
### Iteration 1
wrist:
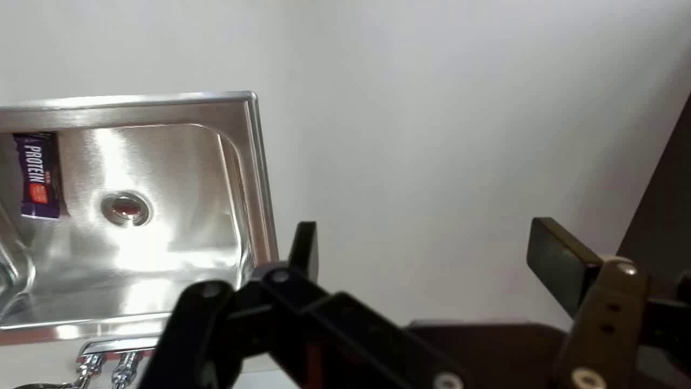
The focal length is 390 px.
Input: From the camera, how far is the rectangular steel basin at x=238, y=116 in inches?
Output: 17.2 inches

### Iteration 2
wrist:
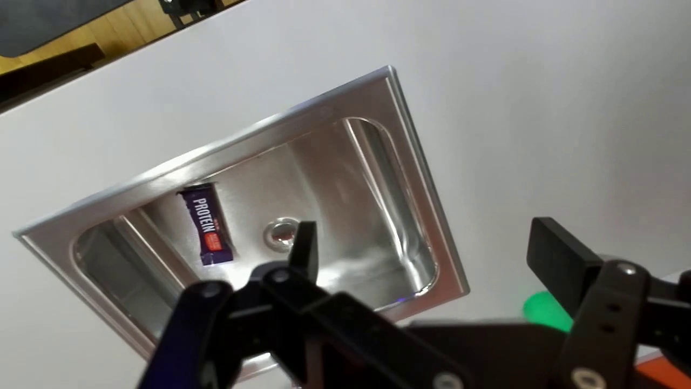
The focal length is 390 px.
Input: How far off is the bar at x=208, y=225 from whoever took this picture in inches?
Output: 23.4 inches
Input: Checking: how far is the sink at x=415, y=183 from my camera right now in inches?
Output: 19.6 inches

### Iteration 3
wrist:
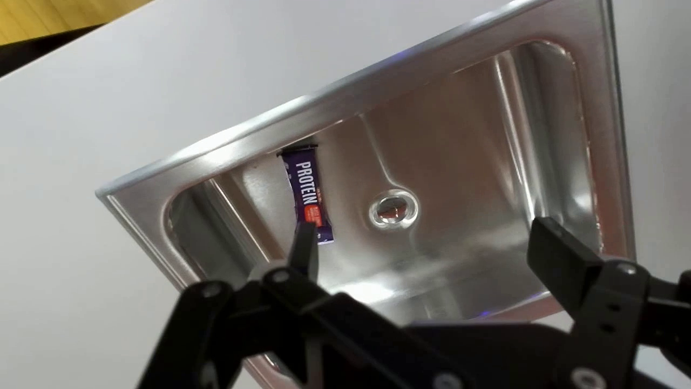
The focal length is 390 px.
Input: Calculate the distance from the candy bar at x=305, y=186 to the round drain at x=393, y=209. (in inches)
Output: 5.1 inches
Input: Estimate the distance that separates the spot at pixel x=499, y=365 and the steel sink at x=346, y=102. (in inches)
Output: 11.3 inches
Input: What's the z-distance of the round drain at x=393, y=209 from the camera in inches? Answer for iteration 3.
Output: 21.1 inches
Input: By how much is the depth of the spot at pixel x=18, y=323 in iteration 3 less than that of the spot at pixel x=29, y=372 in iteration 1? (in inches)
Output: 8.6 inches

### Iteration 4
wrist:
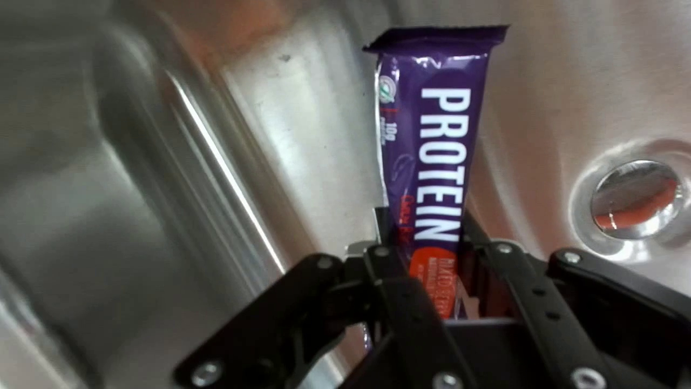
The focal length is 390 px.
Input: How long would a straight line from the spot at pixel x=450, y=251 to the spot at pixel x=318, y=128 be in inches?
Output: 3.8 inches

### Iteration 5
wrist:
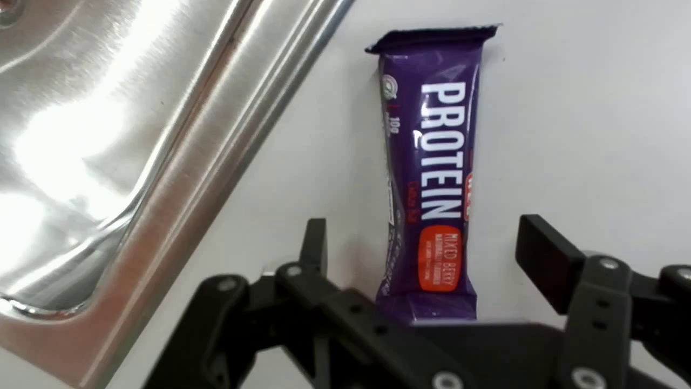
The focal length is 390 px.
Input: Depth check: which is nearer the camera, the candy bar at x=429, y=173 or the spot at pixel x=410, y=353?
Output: the spot at pixel x=410, y=353
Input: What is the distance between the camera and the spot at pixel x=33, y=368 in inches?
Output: 10.2 inches
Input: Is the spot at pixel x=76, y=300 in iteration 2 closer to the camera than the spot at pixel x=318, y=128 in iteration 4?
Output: no
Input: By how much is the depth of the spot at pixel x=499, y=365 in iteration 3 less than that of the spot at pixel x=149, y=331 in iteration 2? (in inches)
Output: 19.0 inches
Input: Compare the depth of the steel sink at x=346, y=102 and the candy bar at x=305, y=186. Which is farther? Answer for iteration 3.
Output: the candy bar
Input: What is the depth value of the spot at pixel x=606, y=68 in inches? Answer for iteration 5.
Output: 6.3 inches
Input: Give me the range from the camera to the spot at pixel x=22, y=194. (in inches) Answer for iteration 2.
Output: 17.6 inches
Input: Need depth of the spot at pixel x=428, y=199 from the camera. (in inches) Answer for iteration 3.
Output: 20.9 inches
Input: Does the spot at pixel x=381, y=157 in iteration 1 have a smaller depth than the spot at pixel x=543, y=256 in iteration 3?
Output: no
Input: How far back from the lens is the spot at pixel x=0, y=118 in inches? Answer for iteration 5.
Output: 12.7 inches
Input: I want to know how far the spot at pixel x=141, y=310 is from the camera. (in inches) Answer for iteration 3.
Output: 17.7 inches
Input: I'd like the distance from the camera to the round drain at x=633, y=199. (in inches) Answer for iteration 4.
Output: 7.9 inches
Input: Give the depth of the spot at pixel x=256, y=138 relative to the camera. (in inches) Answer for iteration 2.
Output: 17.3 inches
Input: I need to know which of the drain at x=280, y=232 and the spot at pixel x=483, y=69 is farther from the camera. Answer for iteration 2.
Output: the drain at x=280, y=232
